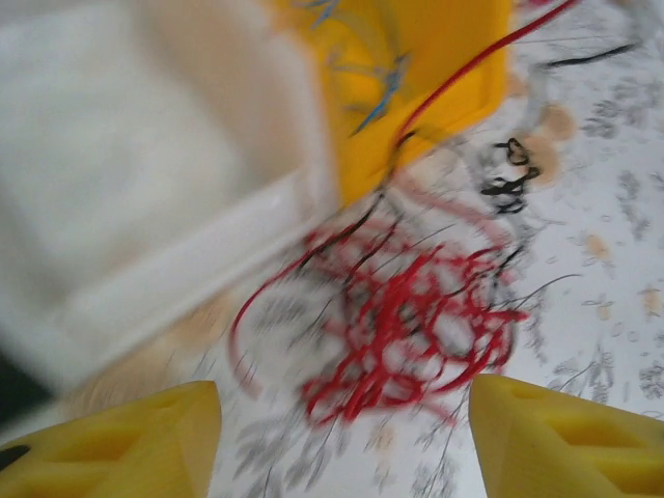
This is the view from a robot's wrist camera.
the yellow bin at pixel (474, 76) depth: 0.202 m
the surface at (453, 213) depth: 0.227 m
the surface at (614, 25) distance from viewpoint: 0.325 m
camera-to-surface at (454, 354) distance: 0.201 m
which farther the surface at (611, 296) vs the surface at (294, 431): the surface at (611, 296)
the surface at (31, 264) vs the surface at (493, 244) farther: the surface at (493, 244)
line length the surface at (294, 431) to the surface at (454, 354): 0.086 m
